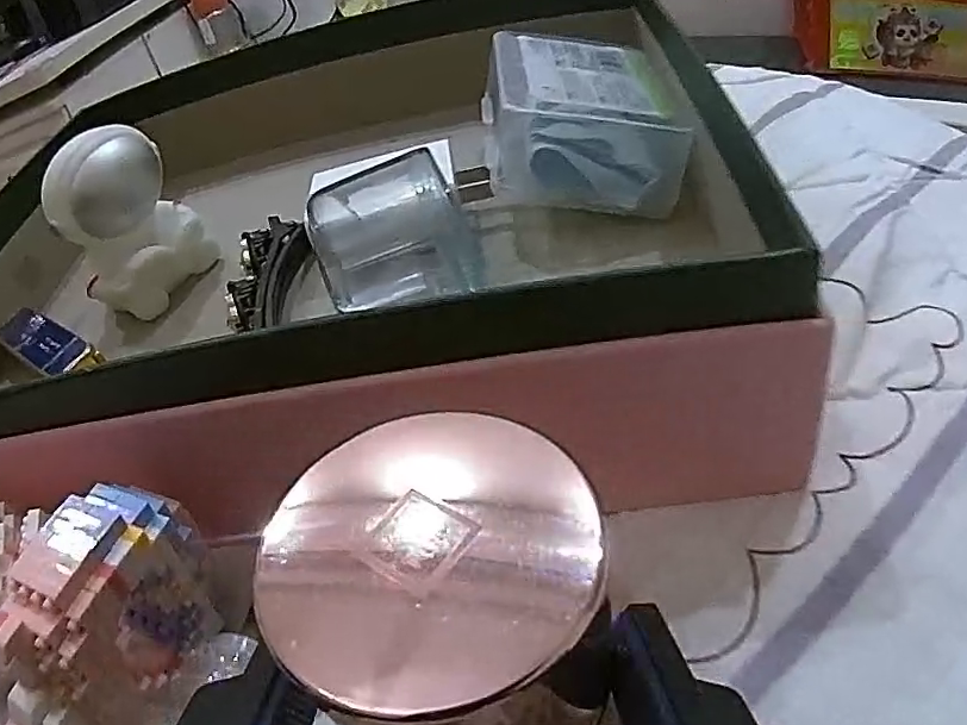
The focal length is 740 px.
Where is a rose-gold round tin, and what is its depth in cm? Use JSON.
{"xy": [437, 611], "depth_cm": 8.8}
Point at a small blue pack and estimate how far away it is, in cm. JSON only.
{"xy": [44, 343], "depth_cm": 23.0}
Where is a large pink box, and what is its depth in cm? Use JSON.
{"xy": [712, 416], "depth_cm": 13.2}
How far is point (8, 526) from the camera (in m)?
0.148
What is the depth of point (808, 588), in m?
0.130
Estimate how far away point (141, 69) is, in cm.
109.2
